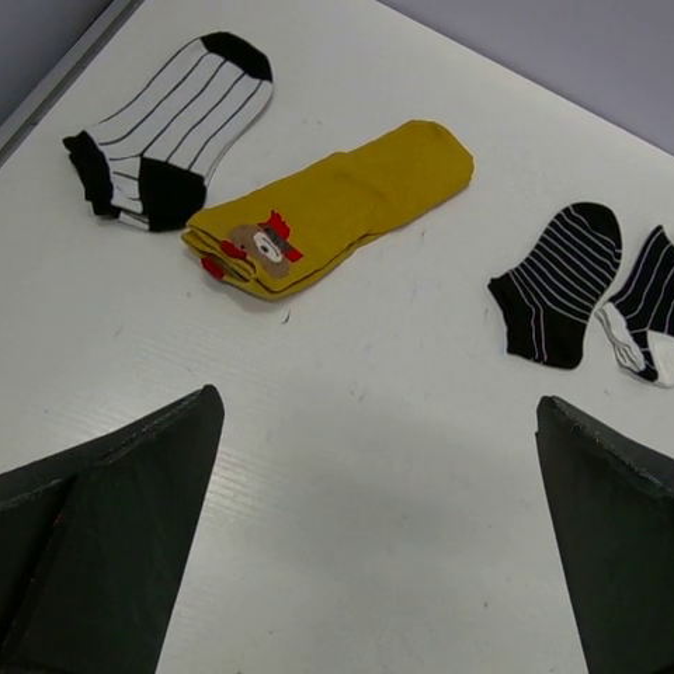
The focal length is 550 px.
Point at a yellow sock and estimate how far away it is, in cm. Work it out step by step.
Position in the image: (333, 204)
Endpoints: (313, 163), (351, 252)
Size in pixels = √((351 - 313)² + (252 - 163)²) = 97 px
Actual size ≈ 8.3 cm
Depth = focal length × actual size / size in pixels = 550 × 8.3 / 97 = 47.1 cm
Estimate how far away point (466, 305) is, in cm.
46.1
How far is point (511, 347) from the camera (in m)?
0.455
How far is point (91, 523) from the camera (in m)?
0.088
